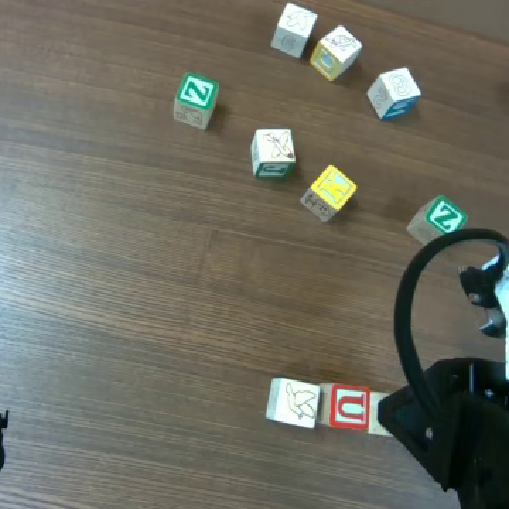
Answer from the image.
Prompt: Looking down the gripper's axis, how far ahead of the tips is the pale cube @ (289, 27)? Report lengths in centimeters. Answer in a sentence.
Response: Moving straight along its axis, the tool tip reaches the level of the pale cube @ (289, 27) after 39.4 centimeters.

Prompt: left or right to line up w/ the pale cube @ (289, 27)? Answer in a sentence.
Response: With respect to the fingers, the pale cube @ (289, 27) is located on the right.

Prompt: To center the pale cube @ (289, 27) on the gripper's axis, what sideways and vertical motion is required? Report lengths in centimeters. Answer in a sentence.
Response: The alignment correction needed for the pale cube @ (289, 27) in the gripper's own frame is 5.8 centimeters right and 7.6 centimeters up.

